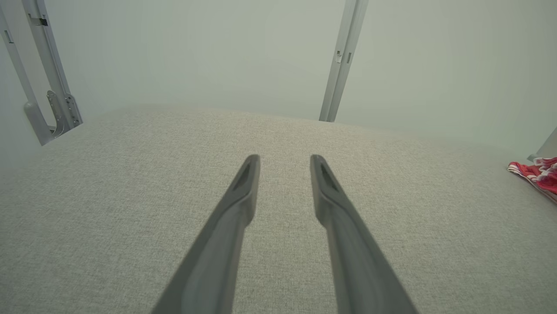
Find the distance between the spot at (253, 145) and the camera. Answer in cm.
36.6 cm

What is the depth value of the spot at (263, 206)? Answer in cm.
25.6 cm

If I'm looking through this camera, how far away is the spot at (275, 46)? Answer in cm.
71.3 cm

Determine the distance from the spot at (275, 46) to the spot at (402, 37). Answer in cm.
42.9 cm

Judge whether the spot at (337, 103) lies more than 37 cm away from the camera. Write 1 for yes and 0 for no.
1

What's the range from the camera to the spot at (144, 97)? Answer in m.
0.807 m

